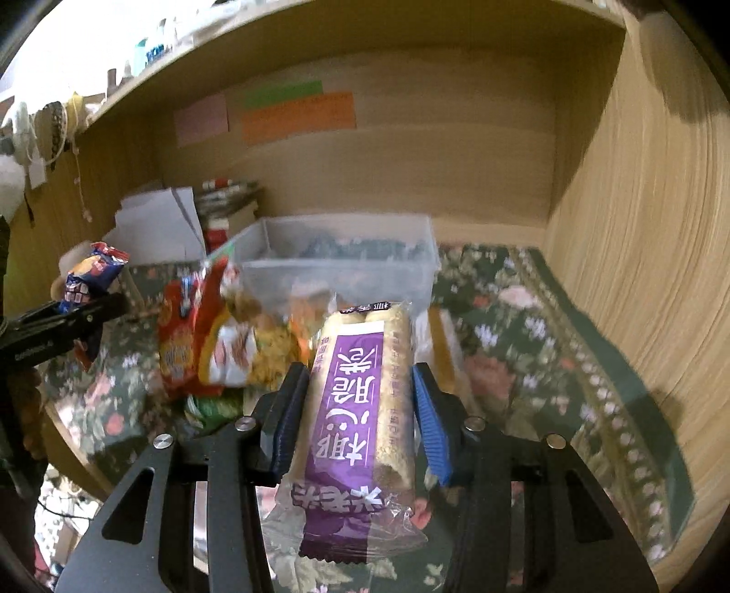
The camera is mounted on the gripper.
Give me the range from the camera to the purple rice-cracker pack located at (360, 401). 9.6 cm
How far into the scene is the spot at (473, 289), counting from the camera? 32.7 cm
From where this photo was taken, how far away is the yellow-and-white bag located at (237, 351)? 16.3 cm
From the camera, how far is the red bag located at (179, 337)? 19.3 cm
Give the depth of the spot at (353, 282) relative to the camera. 26.6 cm
How far into the scene is the spot at (299, 98), counting from the camera? 35.6 cm
Is the spot at (480, 328) farther from the camera than the spot at (236, 355), or is it the other way around? The spot at (480, 328)
distance camera the spot at (190, 126) 40.5 cm
